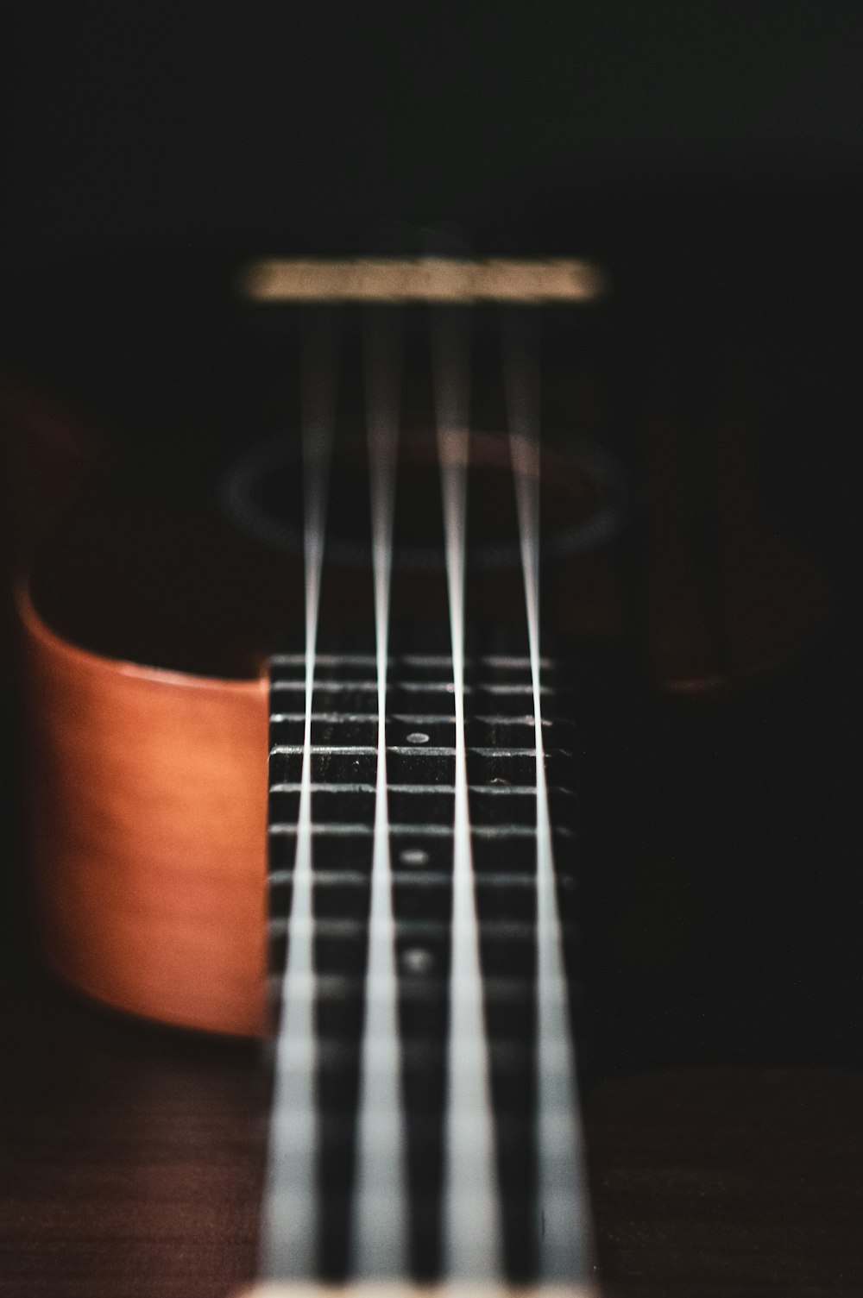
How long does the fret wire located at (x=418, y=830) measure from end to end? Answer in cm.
Roughly 4.0 centimeters.
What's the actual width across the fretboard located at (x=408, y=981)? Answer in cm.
About 3.6 centimeters across.
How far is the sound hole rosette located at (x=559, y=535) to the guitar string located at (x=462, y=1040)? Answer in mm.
The distance is about 144 millimeters.
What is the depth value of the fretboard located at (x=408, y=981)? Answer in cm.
26.3 centimeters from the camera.
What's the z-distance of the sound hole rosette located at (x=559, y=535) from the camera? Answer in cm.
I'd estimate 38.2 centimeters.
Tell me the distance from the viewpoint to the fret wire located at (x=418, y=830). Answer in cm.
Approximately 28.7 centimeters.
